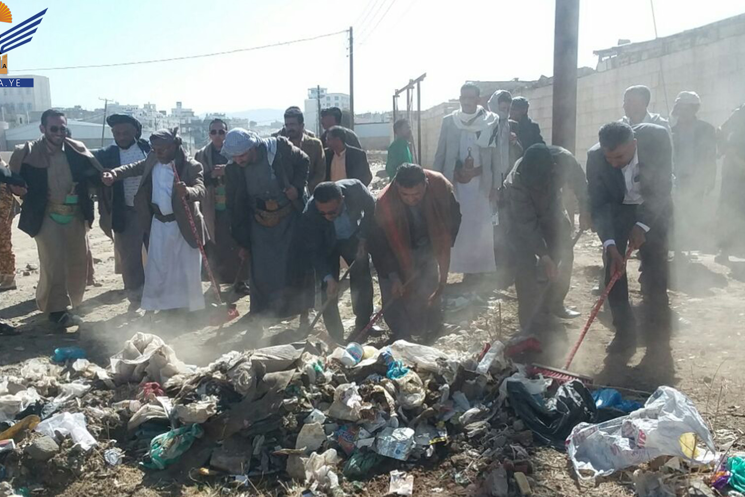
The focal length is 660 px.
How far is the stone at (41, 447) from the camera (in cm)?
332.2
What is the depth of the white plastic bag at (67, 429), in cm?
352.1
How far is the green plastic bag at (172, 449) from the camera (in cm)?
339.1
